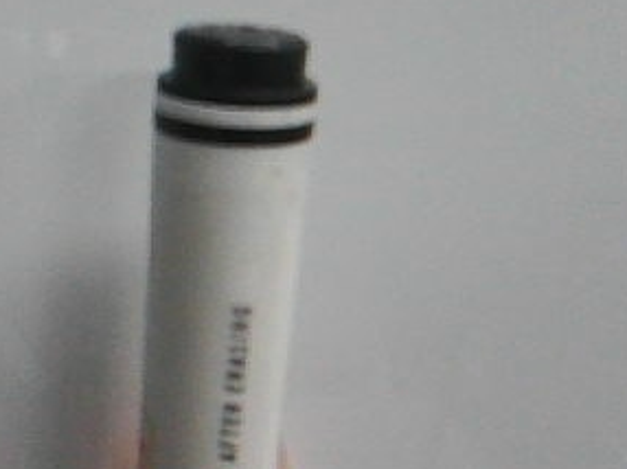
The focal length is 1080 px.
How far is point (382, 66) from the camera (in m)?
0.125
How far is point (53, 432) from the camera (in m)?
0.131
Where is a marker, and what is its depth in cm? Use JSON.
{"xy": [235, 97], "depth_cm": 9.1}
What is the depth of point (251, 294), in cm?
9.8
